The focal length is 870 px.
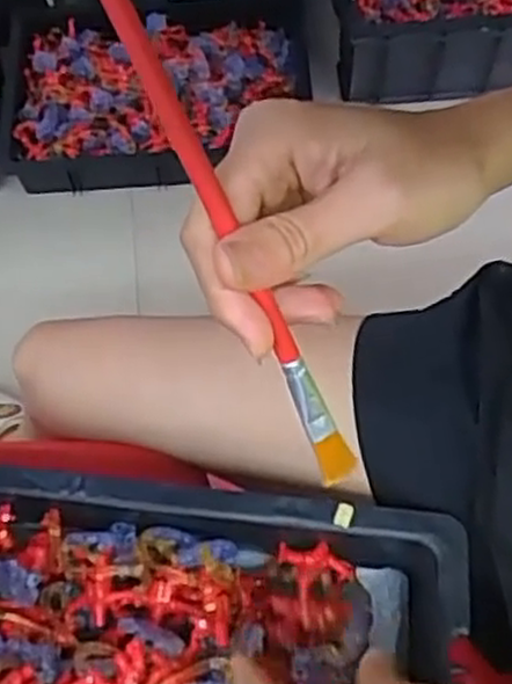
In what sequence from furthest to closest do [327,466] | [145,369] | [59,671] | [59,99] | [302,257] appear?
[59,99] → [145,369] → [59,671] → [327,466] → [302,257]

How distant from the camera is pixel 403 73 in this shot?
4.140 ft

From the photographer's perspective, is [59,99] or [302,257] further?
[59,99]

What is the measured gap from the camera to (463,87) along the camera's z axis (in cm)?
131.2

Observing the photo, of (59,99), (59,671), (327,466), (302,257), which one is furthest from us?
(59,99)

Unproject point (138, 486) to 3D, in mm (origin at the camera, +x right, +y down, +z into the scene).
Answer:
(-69, 83, 517)

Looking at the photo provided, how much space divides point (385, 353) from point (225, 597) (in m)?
0.184

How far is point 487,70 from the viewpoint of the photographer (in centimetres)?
127.0

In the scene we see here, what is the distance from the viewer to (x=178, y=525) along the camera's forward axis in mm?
523

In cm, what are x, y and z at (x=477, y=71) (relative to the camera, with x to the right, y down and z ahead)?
(33.2, -40.3, 127.4)

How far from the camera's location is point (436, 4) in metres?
1.227

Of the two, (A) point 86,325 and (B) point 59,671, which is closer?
(B) point 59,671

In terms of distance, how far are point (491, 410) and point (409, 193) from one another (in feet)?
0.974

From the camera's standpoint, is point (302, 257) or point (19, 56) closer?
point (302, 257)

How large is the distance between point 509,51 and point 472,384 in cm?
85.4

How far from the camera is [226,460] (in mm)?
595

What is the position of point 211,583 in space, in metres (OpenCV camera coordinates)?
(-0.025, 0.131, 0.497)

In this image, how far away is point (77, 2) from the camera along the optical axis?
1432 millimetres

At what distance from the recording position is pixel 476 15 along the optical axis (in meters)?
1.202

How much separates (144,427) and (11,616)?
5.88 inches

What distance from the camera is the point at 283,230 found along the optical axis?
0.263m

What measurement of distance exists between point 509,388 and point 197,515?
19.7cm

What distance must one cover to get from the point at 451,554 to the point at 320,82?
1.241 meters
